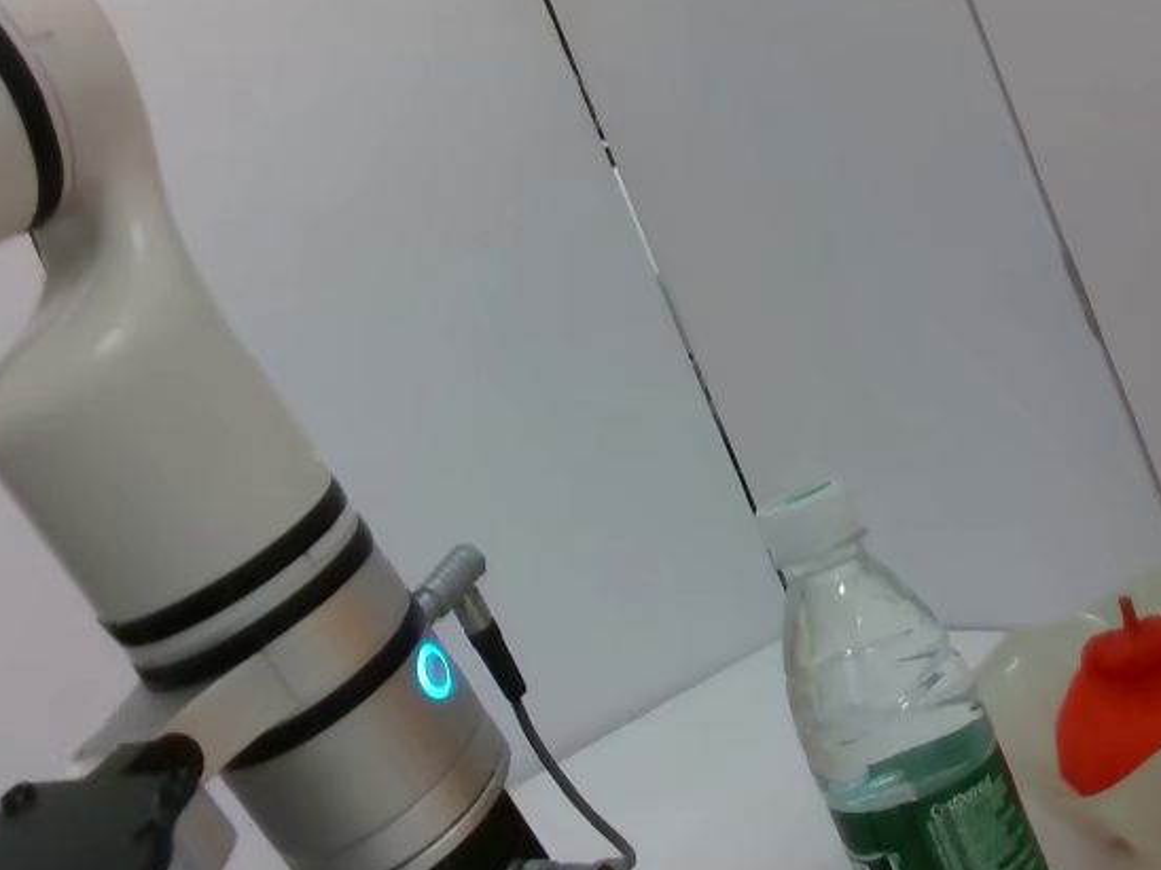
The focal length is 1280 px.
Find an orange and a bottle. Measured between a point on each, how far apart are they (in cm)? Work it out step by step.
Orange: pixel (1130, 703), depth ~ 48.3 cm
Bottle: pixel (897, 746), depth ~ 39.6 cm
Gap in the image plane ~ 10.2 cm
Depth gap = 48.3 - 39.6 = 8.7 cm
Distance = sqrt(gap in the image plane**2 + depth gap**2) = sqrt(10.2**2 + 8.7**2) = 13.4 cm
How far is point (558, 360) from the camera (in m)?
0.959
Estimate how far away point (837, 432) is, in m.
0.879
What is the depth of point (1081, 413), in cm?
68.1
